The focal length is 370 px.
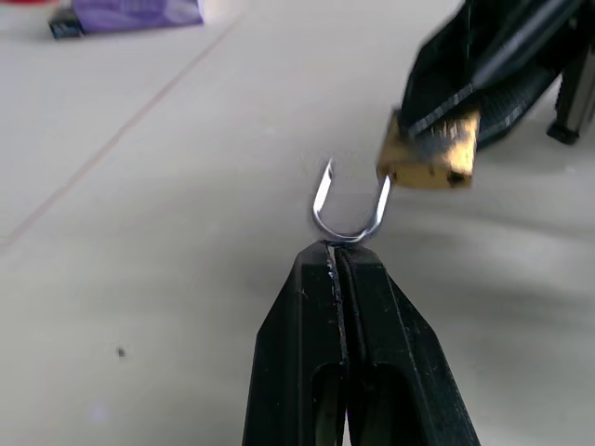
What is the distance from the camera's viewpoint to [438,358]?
61mm

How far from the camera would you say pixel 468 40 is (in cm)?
9.0

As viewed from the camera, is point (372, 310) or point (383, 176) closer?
point (372, 310)

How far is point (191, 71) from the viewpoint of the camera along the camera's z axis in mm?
318

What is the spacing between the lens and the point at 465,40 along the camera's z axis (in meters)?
0.091

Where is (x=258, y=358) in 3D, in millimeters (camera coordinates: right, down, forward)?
(-6, 22, 62)

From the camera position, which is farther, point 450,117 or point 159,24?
point 159,24

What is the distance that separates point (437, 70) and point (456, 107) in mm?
11

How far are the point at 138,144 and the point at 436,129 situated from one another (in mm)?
214

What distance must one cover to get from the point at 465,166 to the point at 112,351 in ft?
0.478

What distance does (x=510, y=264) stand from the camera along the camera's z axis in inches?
6.58

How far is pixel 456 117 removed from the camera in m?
0.096

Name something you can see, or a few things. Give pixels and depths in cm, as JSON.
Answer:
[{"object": "purple box", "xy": [136, 14], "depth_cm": 36.6}, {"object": "brass padlock", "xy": [429, 158], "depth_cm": 9.3}]

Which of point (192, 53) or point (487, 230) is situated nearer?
point (487, 230)

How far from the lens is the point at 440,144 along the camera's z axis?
94mm

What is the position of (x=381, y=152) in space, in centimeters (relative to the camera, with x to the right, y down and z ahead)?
(2.3, -2.0, 10.0)

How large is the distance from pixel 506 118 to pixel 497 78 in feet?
0.052

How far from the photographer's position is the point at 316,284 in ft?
0.236
